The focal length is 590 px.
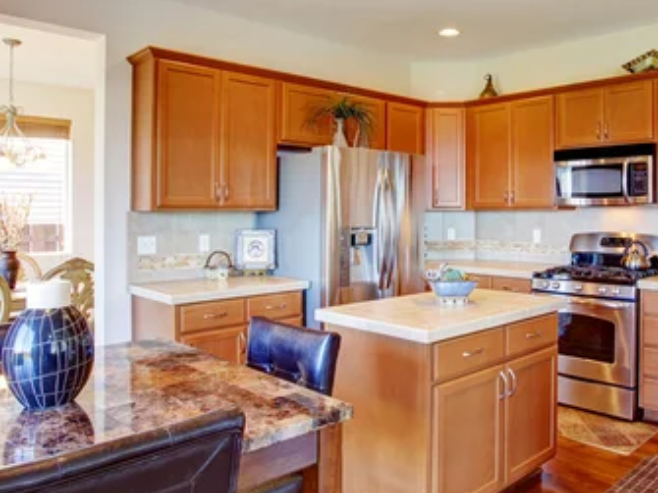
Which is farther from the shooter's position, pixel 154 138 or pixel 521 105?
pixel 521 105

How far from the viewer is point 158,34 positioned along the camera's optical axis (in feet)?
12.8

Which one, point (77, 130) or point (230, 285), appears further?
point (77, 130)

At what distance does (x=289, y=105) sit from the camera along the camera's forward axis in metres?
4.06

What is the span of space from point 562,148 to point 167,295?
2.92 m

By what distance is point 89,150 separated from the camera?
705 centimetres

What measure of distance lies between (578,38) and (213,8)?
9.02 ft

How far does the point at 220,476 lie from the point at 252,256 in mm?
3134

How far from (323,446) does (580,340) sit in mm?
2868

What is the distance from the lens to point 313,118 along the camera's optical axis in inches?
164

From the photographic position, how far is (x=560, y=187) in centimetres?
422

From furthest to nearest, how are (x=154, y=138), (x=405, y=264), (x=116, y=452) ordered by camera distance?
1. (x=405, y=264)
2. (x=154, y=138)
3. (x=116, y=452)

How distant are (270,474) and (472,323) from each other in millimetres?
1134

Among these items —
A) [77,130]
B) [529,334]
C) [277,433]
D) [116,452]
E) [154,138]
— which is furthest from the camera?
[77,130]

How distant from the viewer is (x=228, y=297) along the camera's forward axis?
353 cm

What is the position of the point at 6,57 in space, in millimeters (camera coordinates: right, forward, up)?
(-2793, 5603, 1685)

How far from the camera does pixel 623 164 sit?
3.82m

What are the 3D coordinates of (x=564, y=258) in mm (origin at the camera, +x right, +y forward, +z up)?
(1925, 4565, -99)

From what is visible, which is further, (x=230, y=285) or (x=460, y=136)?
(x=460, y=136)

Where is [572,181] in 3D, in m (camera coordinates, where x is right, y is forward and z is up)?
(1.82, 4.14, 0.48)

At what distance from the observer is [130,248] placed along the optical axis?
12.7 feet

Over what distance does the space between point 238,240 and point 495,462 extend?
2354 mm

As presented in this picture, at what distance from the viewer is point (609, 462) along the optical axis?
3.05 m
